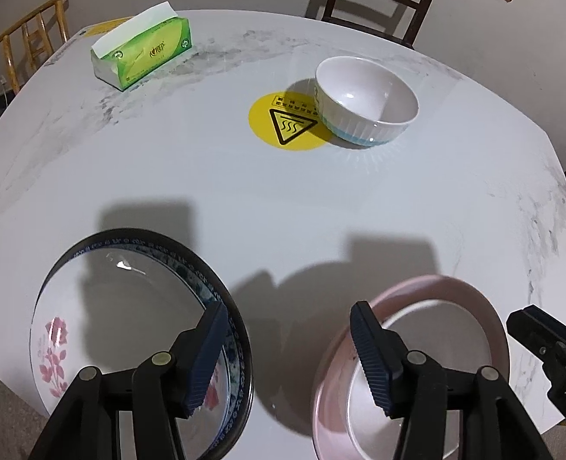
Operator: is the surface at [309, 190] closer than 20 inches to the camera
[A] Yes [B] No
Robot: [A]
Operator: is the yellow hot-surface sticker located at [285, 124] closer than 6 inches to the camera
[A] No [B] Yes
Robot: [A]
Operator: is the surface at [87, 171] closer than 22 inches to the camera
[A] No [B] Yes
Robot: [B]
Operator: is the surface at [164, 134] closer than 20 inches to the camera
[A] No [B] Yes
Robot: [B]
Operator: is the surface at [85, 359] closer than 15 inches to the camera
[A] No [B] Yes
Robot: [B]
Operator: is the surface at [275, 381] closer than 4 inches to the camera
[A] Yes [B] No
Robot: [B]
